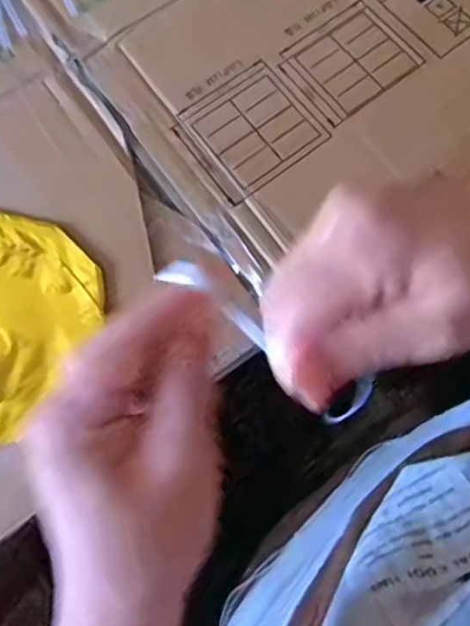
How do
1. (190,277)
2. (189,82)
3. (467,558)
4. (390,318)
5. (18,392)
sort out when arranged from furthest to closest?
(189,82)
(18,392)
(467,558)
(190,277)
(390,318)

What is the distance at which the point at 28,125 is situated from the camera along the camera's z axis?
1.401ft

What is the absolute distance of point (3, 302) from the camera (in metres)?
0.395

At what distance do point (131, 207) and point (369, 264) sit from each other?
0.238 meters

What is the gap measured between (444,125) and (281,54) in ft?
0.412

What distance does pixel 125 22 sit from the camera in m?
0.436

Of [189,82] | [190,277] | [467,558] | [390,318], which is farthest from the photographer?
[189,82]

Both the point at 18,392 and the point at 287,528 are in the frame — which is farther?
the point at 287,528

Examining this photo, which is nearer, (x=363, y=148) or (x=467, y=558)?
(x=467, y=558)

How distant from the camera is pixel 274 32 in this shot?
421 mm

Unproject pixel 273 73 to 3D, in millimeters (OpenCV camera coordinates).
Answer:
(27, -169, 413)

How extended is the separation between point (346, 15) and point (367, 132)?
99 millimetres

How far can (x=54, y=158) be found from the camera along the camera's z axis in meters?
0.418

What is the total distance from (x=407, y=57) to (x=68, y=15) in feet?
0.847

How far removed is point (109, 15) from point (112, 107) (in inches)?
3.19

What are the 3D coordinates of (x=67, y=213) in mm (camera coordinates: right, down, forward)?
(-107, -66, 404)

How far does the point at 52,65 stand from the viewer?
43.8 centimetres

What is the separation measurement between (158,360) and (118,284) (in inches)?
6.37

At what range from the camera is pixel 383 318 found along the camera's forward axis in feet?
0.683

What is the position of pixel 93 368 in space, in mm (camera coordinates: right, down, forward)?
(-48, 17, 231)

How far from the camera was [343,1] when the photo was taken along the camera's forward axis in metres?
0.419

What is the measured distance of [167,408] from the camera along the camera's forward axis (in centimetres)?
23.7

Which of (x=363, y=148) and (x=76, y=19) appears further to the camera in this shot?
(x=76, y=19)
